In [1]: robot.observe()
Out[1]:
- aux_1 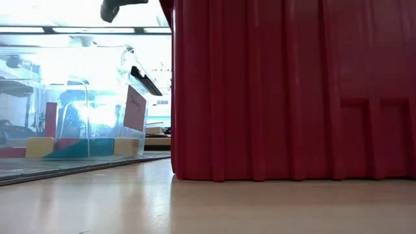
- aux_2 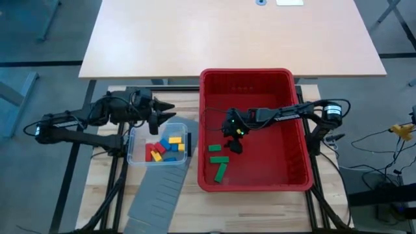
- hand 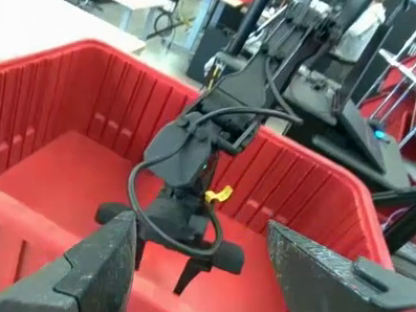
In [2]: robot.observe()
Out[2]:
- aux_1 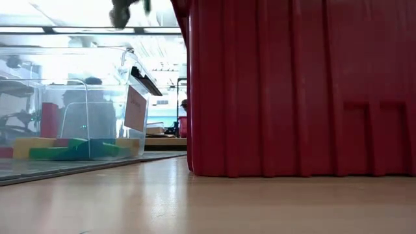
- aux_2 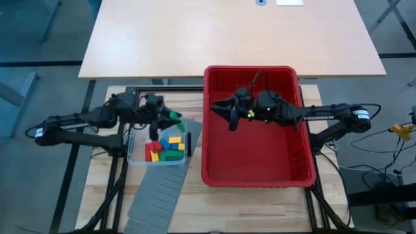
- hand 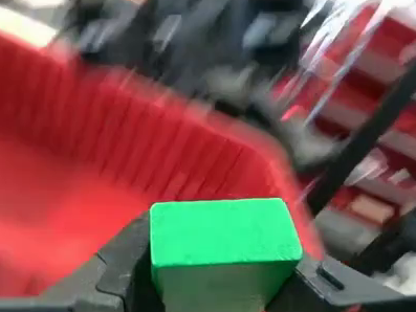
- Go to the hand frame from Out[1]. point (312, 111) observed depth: 113.5 cm
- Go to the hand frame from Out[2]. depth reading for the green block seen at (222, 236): 7.3 cm
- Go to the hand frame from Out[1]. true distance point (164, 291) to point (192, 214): 14.1 cm
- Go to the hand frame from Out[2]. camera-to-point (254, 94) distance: 122.5 cm
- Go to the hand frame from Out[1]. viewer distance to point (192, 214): 38.6 cm
